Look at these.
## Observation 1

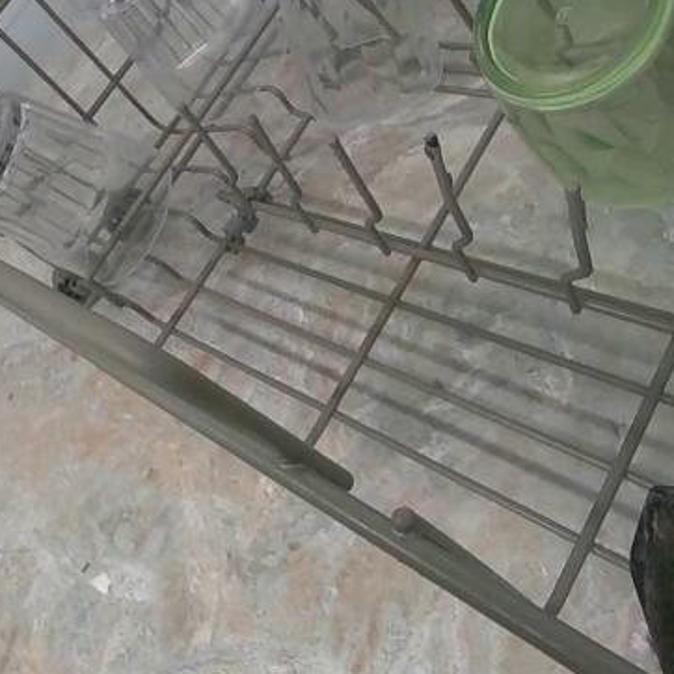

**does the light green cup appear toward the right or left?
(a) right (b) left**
a

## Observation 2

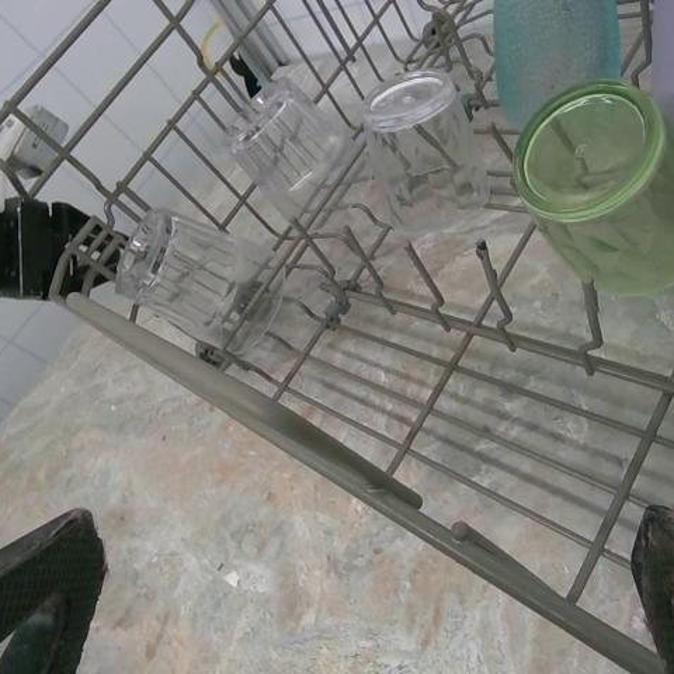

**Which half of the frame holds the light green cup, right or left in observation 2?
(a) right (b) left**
a

